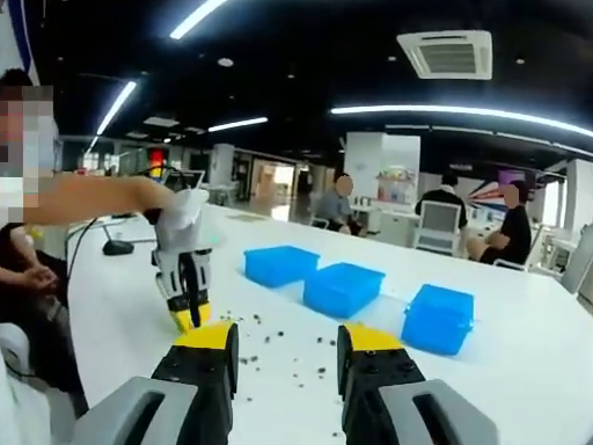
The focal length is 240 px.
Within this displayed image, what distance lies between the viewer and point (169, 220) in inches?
10.36

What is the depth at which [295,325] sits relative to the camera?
391 millimetres

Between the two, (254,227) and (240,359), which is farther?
(254,227)

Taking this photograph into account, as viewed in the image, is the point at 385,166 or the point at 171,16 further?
the point at 385,166

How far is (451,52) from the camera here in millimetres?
1570

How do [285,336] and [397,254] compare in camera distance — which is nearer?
[285,336]

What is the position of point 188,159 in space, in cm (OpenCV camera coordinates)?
(-238.2, -138.0, 489.0)

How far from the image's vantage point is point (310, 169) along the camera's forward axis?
4747 mm

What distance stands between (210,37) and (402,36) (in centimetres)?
217.2

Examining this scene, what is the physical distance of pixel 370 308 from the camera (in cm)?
47.2

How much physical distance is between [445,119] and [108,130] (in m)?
7.571

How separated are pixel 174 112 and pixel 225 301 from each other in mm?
5496

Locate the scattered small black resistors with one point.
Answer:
(321, 371)

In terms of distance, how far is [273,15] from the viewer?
5.948 ft

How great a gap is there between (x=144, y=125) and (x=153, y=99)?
1.059 meters

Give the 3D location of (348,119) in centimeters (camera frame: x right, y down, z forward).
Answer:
(106.0, -206.2, 457.1)

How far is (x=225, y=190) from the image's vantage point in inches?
185.80

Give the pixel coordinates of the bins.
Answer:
(343,287)

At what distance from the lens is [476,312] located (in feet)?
1.415
